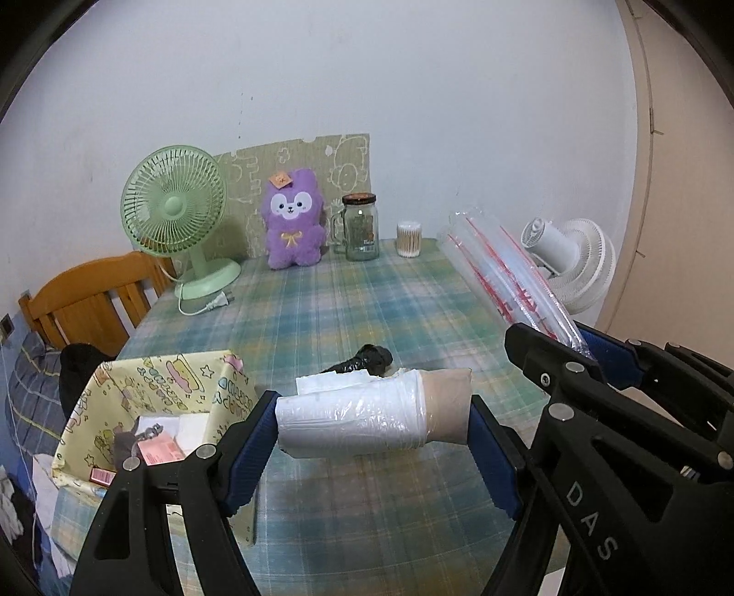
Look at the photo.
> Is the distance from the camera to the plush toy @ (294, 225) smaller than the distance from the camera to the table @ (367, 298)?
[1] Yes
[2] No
[2]
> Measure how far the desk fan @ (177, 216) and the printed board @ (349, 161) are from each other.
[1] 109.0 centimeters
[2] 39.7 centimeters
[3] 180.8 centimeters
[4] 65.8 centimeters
[2]
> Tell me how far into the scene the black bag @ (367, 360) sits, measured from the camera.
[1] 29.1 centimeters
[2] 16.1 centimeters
[1]
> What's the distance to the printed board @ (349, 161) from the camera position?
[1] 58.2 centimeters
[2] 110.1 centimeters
[1]
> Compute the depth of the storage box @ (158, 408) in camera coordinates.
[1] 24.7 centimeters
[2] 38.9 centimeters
[1]
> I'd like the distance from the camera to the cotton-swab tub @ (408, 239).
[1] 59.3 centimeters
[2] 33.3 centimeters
[1]
